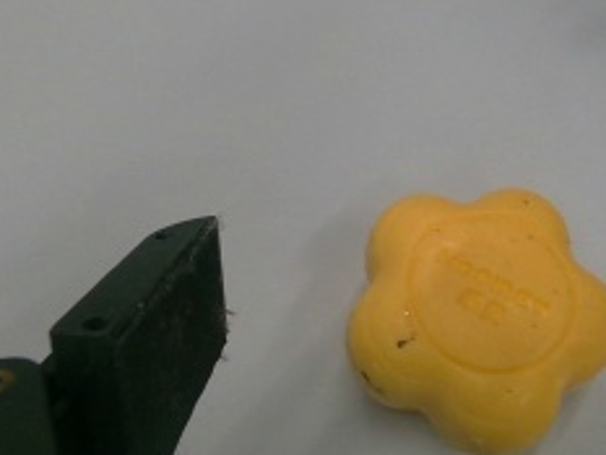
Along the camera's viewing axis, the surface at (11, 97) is 20 cm out.
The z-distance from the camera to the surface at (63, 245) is 17 cm.
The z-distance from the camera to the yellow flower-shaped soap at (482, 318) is 12 cm.
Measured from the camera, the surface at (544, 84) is 19 cm away.
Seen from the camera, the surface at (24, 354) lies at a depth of 16 cm.
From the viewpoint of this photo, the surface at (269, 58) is 20 cm away.
